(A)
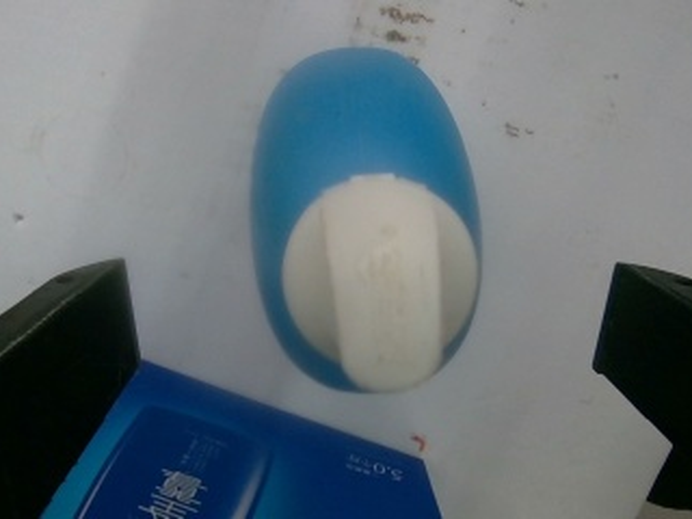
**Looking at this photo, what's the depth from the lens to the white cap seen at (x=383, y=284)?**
The white cap seen at (x=383, y=284) appears at a camera distance of 71 millimetres.

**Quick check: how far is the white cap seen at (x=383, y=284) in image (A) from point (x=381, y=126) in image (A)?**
A string stretched from the white cap seen at (x=383, y=284) in image (A) to point (x=381, y=126) in image (A) would measure 40 millimetres.

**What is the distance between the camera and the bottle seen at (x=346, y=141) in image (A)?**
The bottle seen at (x=346, y=141) in image (A) is at a depth of 93 millimetres.

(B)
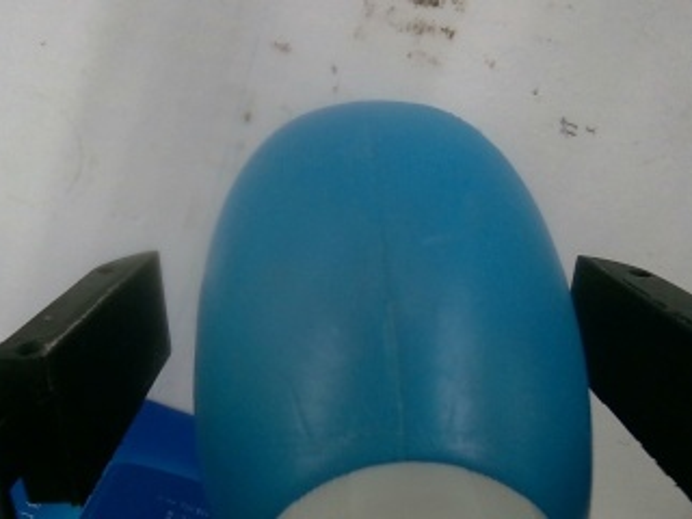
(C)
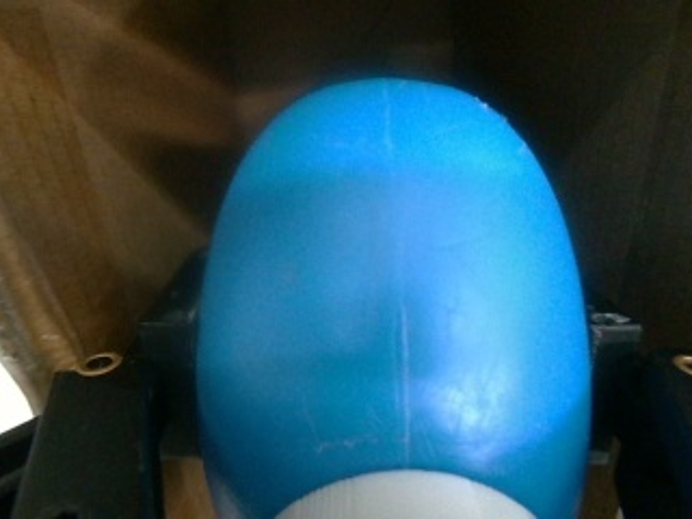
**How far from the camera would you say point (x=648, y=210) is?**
Looking through the camera, point (x=648, y=210) is about 86 millimetres away.

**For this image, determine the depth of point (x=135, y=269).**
Seen from the camera, point (x=135, y=269) lies at a depth of 79 millimetres.

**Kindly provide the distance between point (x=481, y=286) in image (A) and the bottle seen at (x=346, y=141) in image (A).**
From point (x=481, y=286) in image (A) to the bottle seen at (x=346, y=141) in image (A) it is 205 millimetres.

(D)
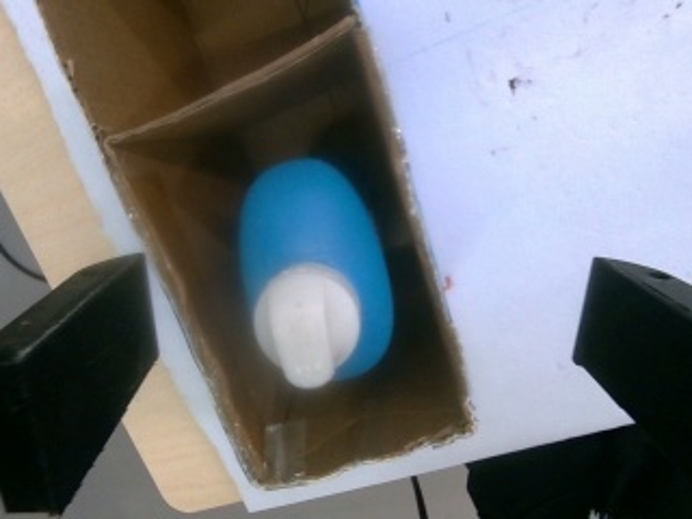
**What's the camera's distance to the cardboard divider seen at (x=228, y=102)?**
Looking through the camera, the cardboard divider seen at (x=228, y=102) is about 171 millimetres away.

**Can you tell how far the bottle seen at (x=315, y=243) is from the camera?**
The camera is separated from the bottle seen at (x=315, y=243) by 162 millimetres.

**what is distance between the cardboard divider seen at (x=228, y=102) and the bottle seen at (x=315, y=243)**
The real-world distance between the cardboard divider seen at (x=228, y=102) and the bottle seen at (x=315, y=243) is approximately 62 millimetres.

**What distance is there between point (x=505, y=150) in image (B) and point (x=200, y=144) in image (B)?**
Measured point to point, point (x=505, y=150) in image (B) and point (x=200, y=144) in image (B) are 133 millimetres apart.

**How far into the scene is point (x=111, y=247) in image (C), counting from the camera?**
The z-distance from the camera to point (x=111, y=247) in image (C) is 79 millimetres.

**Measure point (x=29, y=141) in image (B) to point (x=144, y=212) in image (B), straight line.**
distance from point (x=29, y=141) in image (B) to point (x=144, y=212) in image (B) is roughly 59 millimetres

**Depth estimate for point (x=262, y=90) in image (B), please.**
Point (x=262, y=90) in image (B) lies at roughly 197 millimetres from the camera.

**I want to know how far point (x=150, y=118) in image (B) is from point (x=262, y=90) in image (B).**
A straight line from point (x=150, y=118) in image (B) to point (x=262, y=90) in image (B) would be 51 millimetres long.

